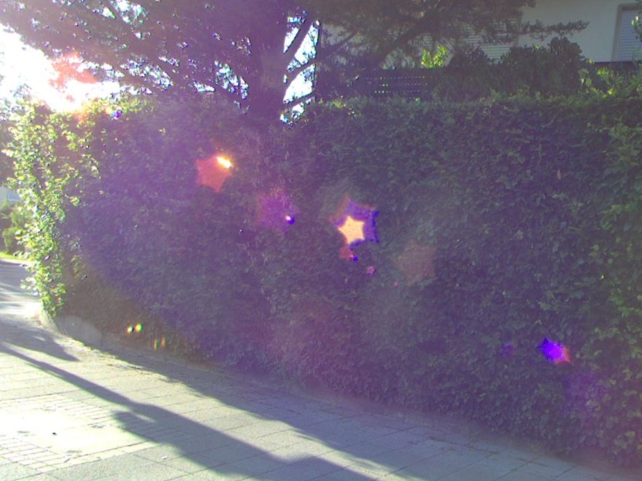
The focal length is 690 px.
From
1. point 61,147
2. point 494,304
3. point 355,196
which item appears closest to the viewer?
point 494,304

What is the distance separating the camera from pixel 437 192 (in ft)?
19.5

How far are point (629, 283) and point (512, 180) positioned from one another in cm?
124

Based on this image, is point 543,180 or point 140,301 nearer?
point 543,180

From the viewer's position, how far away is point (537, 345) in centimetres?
542

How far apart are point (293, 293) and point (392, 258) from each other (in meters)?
1.23

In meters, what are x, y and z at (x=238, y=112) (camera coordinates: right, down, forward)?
(-0.83, -1.29, 7.64)

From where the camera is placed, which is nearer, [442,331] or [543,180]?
[543,180]

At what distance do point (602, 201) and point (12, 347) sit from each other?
6.94 metres

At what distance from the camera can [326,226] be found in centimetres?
669

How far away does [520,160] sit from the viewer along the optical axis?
548 cm

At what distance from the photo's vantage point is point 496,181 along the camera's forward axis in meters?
5.68

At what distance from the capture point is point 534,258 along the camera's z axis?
542cm

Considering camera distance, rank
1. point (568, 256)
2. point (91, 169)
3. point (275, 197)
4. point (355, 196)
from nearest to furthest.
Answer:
point (568, 256) → point (355, 196) → point (275, 197) → point (91, 169)

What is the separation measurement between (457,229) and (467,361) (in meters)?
1.12

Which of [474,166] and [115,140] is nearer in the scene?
[474,166]

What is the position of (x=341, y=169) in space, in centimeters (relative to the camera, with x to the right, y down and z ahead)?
(21, -64, 656)

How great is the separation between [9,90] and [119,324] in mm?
30459

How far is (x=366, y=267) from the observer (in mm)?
6384

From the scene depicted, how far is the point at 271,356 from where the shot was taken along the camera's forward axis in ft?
24.2

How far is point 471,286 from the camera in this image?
18.7 feet

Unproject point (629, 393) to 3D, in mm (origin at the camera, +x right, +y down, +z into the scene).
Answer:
(2316, 1098, 4835)

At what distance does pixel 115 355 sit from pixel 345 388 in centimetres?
337
